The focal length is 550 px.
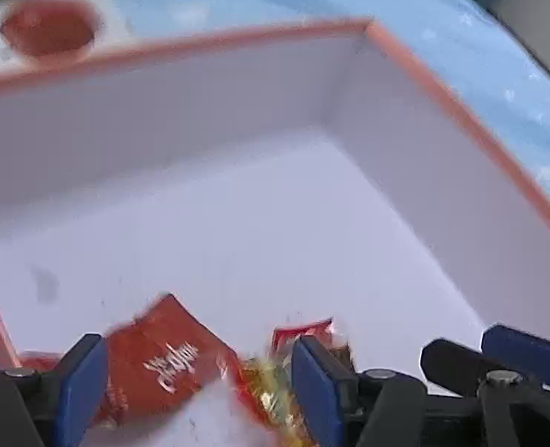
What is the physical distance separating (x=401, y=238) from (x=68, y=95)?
0.282 metres

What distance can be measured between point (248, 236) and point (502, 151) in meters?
0.192

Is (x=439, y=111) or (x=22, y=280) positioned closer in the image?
(x=22, y=280)

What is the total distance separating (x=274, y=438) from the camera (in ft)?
1.022

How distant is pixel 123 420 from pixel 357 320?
180 mm

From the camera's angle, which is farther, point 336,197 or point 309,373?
point 336,197

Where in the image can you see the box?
[498, 139]

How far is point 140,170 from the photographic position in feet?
1.257

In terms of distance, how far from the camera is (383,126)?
0.443 m

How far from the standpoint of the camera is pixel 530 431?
8.8 centimetres

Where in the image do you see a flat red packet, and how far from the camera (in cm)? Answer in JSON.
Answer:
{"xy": [161, 371], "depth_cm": 29.9}

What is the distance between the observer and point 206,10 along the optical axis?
0.533 m

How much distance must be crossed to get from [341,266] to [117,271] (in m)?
0.164

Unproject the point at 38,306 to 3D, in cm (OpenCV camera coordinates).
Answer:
(-13.9, 4.9, 30.5)

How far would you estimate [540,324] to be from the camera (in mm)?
380

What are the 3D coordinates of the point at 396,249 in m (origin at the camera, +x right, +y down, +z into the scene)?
(0.097, 0.021, 0.437)

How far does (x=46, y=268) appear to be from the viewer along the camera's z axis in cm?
32.0

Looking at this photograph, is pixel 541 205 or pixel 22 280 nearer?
pixel 22 280

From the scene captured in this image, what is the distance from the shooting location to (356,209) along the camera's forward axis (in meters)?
0.448
